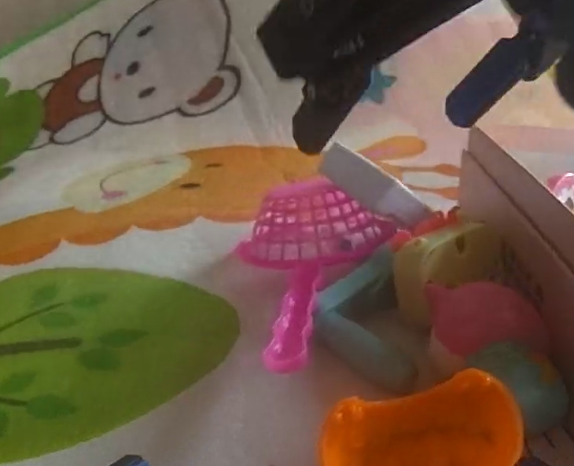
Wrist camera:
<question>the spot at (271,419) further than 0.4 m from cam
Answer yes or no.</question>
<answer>No</answer>
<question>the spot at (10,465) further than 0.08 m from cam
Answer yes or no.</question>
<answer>Yes</answer>
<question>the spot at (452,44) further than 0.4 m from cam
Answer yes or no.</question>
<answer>Yes</answer>
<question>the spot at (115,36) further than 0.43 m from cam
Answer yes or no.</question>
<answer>Yes</answer>
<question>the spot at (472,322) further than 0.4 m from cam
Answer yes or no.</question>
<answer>No</answer>
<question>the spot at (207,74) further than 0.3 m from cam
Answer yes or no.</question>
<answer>Yes</answer>
